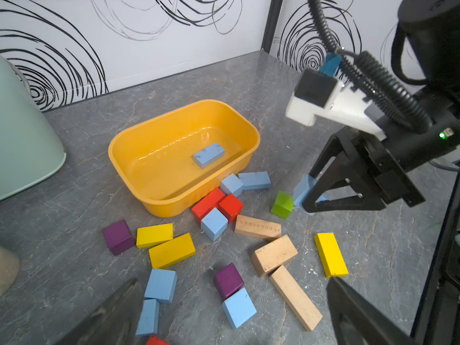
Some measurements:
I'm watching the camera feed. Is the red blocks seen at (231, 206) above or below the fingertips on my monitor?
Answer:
Above
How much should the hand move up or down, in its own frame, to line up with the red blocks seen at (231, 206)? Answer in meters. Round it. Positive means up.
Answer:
-0.11
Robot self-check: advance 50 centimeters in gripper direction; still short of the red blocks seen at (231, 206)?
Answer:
No
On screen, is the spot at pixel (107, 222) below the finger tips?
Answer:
No
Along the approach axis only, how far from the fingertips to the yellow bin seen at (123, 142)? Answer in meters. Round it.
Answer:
0.26
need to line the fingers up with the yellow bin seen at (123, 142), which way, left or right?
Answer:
left
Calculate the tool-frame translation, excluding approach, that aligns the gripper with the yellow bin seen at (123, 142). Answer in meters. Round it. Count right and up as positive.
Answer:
(-0.19, -0.03)
